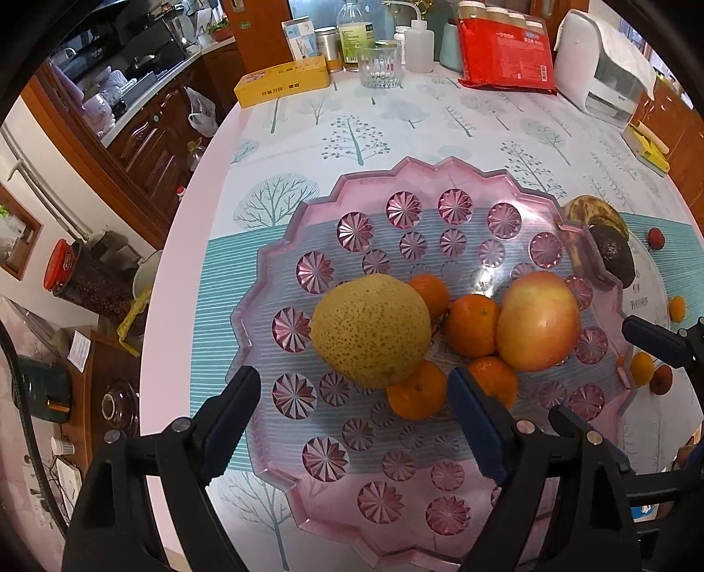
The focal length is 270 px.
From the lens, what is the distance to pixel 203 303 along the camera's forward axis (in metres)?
0.239

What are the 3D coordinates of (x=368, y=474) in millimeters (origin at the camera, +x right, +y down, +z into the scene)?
(11, 106, 140)

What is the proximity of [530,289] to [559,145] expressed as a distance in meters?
0.374

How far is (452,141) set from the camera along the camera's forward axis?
0.975ft

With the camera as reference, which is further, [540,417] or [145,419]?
[145,419]

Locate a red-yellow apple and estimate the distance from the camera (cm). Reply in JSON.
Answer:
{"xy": [539, 318], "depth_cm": 12.6}

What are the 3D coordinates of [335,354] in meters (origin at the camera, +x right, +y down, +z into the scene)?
(-0.007, 0.027, 0.130)

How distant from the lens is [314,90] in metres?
0.401

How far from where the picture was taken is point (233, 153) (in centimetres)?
33.7

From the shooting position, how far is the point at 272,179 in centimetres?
29.7

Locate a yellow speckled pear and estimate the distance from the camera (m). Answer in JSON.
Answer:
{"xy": [372, 328], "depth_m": 0.121}

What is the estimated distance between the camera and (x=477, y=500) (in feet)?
0.393

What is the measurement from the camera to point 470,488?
129mm

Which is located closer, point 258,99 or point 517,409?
point 517,409

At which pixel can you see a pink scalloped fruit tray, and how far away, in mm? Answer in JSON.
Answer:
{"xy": [396, 185], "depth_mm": 193}

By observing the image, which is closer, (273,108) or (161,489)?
(161,489)

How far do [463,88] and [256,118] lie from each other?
393 millimetres

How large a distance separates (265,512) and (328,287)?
7.48 inches

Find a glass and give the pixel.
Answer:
[380,63]

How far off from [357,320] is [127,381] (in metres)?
1.186

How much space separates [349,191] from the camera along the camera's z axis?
188 mm
